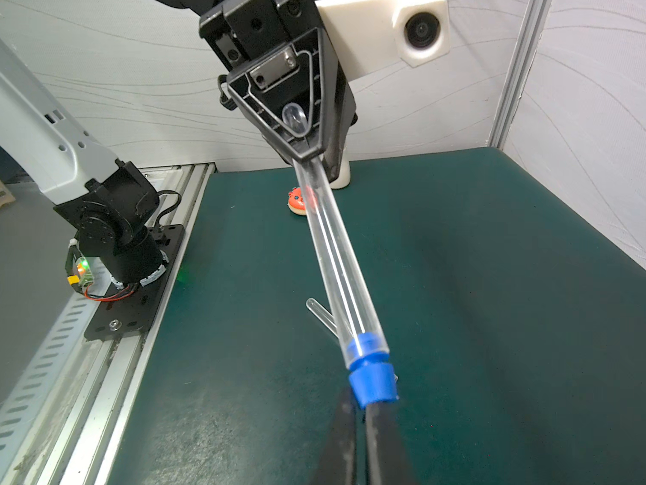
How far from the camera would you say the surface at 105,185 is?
36.1 centimeters
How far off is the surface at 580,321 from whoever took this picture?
35.7 centimeters
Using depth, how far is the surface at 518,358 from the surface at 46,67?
91.3 centimeters
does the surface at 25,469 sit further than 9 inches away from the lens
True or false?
True
